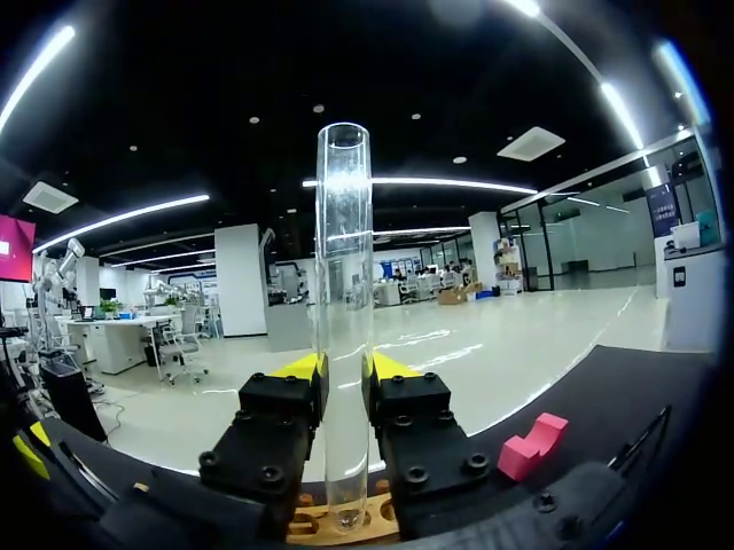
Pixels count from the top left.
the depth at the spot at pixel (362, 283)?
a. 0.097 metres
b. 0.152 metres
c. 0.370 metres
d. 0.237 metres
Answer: a.
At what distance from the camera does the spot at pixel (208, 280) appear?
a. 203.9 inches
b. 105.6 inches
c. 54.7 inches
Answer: a.
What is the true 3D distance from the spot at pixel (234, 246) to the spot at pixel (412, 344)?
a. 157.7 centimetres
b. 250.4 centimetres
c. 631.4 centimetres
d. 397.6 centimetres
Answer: d.
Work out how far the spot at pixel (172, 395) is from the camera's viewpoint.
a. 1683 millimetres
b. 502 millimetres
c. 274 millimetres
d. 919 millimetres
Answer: a.
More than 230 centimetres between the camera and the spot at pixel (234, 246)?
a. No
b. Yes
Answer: b.
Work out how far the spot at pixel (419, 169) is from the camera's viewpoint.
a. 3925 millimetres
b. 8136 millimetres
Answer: a.
